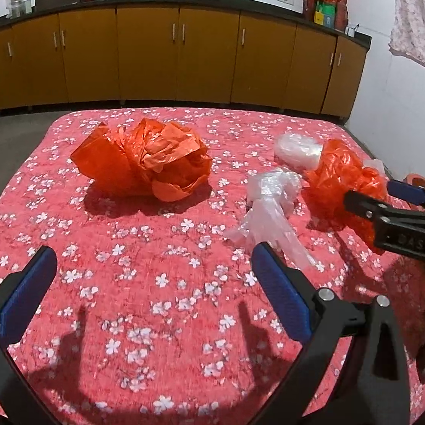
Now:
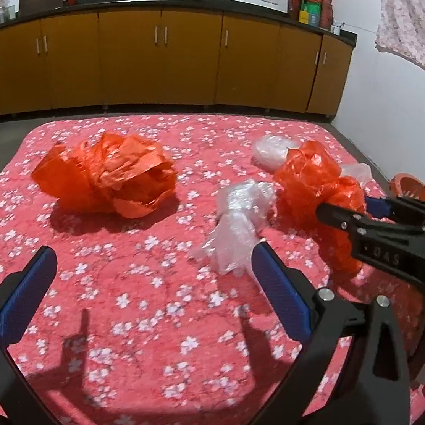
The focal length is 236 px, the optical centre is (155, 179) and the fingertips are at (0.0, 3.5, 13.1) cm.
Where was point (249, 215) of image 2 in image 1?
[280, 201]
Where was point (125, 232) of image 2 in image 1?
[161, 215]
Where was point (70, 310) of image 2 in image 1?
[107, 290]
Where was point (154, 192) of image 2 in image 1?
[191, 176]
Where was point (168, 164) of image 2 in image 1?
[204, 150]
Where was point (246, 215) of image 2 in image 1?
[277, 200]
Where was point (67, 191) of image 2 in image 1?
[107, 172]
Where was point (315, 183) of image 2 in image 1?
[341, 174]
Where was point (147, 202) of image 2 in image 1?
[184, 186]
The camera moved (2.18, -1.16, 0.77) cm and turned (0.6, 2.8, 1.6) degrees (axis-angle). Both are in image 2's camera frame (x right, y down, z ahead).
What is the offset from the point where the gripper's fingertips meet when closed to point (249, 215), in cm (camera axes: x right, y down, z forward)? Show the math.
In image 1: (280, 201)
Lens distortion: too large to triangulate
Estimated depth ≈ 17.6 cm
Right of the camera ≈ 7.5 cm
Down from the camera ≈ 2.9 cm
From the fingertips = (right, down, depth) − fingertips = (7.5, 2.9, 17.6) − (0.0, 3.5, 13.1) = (7.5, -0.6, 4.5) cm
Is that point where the fingertips would close? no
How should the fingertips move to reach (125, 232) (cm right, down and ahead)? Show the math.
In image 1: (161, 215)
Lens distortion: small
Without the rotation = (161, 215) rotated by (-0.6, -2.8, -1.6) degrees = (151, 218)
Parallax in x = 151 − 125 = 26 px
Pixels from centre = 151 − 155 = -4 px
Depth = (focal length × move right − pixels from centre × move ahead) ÷ parallax = (236 × 2.18 − (-4) × 0.77) ÷ 26 = (514.48 − (-3.08)) ÷ 26 = 517.56 ÷ 26 = 19.9 cm
Right of the camera = (x − centre x) × depth ÷ focal length = (125 − 155) × 19.9 ÷ 236 = -2.5 cm
Down from the camera = (y − centre y) × depth ÷ focal length = (232 − 179) × 19.9 ÷ 236 = 4.5 cm
From the fingertips = (right, down, depth) − fingertips = (-2.5, 4.5, 19.9) − (0.0, 3.5, 13.1) = (-2.5, 1.0, 6.8) cm
Is that point where the fingertips would close? no
